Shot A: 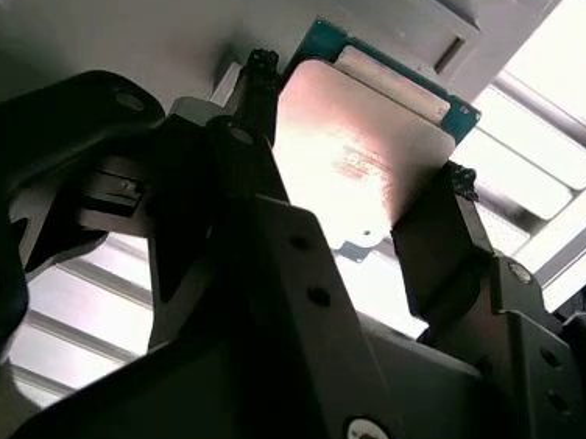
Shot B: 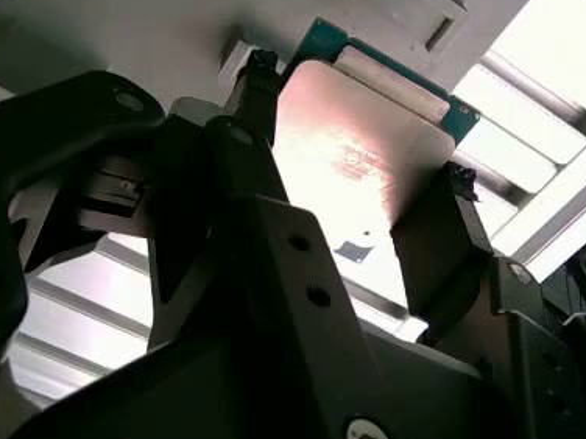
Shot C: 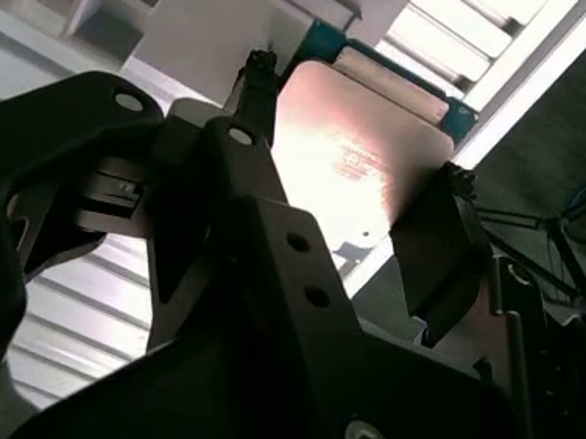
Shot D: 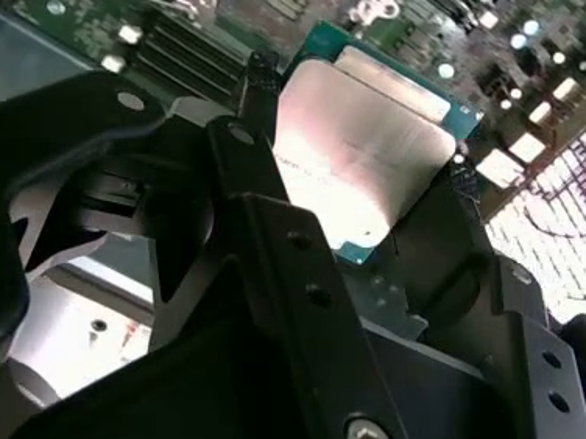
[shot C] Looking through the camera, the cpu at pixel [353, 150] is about 140 millimeters away.
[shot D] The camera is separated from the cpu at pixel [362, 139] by 143 millimeters.
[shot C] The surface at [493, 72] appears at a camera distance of 340 millimeters.
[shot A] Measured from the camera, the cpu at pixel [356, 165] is 143 millimeters away.
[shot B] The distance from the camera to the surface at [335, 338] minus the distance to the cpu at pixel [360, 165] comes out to -69 millimeters.
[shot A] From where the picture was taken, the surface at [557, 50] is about 197 millimeters away.
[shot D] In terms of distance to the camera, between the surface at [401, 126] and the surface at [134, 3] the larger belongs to the surface at [134, 3].
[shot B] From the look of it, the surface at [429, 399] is 82 millimeters from the camera.
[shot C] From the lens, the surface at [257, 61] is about 140 millimeters away.
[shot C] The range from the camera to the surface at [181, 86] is 353 millimeters.
